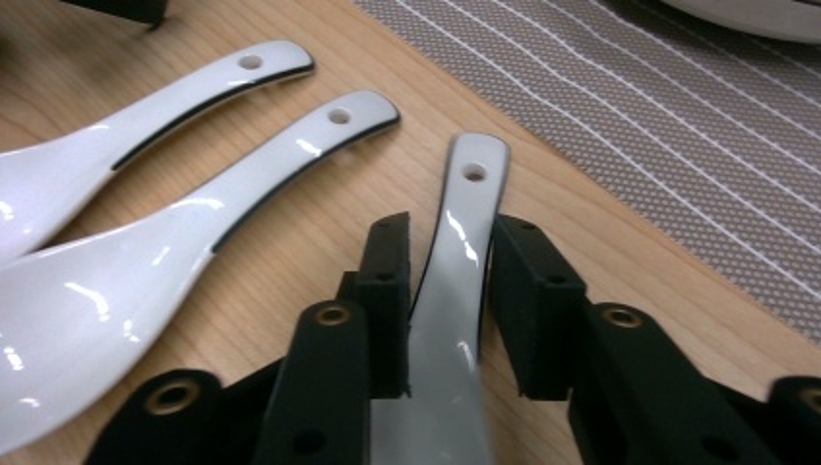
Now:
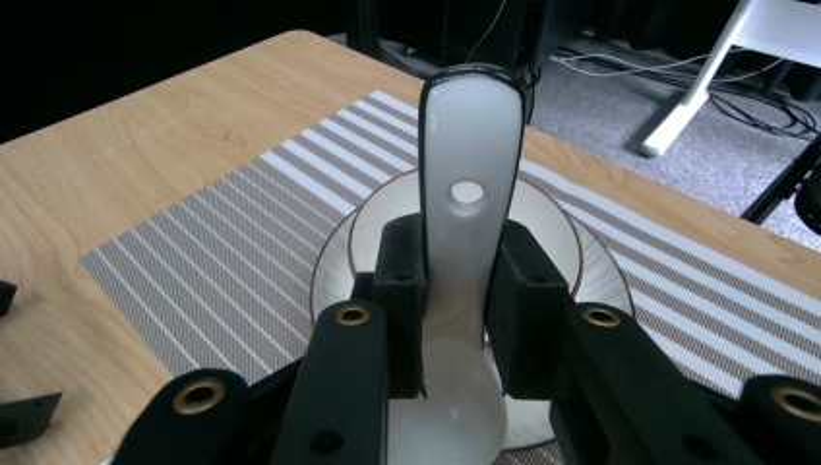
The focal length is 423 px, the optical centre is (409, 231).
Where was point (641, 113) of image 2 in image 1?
out of view
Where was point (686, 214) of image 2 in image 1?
out of view
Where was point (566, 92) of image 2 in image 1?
out of view
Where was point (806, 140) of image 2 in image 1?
out of view
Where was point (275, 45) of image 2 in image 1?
out of view
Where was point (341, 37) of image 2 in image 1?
out of view
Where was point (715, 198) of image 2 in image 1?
out of view
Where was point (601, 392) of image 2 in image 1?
on the gripper
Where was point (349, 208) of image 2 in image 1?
out of view
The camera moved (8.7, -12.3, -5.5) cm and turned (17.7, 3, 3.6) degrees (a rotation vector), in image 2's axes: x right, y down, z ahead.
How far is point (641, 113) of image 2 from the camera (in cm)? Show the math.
Same point in image 1: out of view, so can't triangulate
Depth ≈ 153.9 cm
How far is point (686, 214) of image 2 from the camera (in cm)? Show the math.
Same point in image 1: out of view, so can't triangulate
Depth ≈ 32.8 cm
